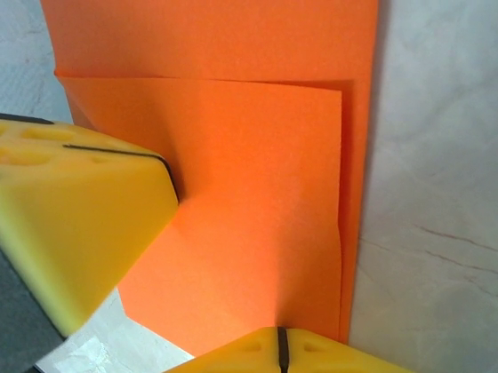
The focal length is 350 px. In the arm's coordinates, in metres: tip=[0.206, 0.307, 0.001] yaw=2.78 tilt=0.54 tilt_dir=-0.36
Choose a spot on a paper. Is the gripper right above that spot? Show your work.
Paper: pixel (258, 204)
Going straight down, the gripper lands at: (286, 345)
Error right in the image ≈ -0.006 m
Error up in the image ≈ 0.041 m
Image right, in the arm's axes = (cos(yaw), sin(yaw)) = (cos(2.78), sin(2.78)) = (-0.935, 0.354)
Image up, in the arm's axes = (-sin(yaw), cos(yaw)) = (-0.354, -0.935)
Move = error right × image right + error up × image up = -0.006 × (-0.935, 0.354) + 0.041 × (-0.354, -0.935) = (-0.009, -0.040) m
Goal = tip + move = (0.206, 0.307) + (-0.009, -0.040) = (0.197, 0.267) m
Length of the move = √((-0.009)² + (-0.040)²) = 0.041 m
Lined up (within 0.02 m)? 0.041 ≥ 0.02, so no
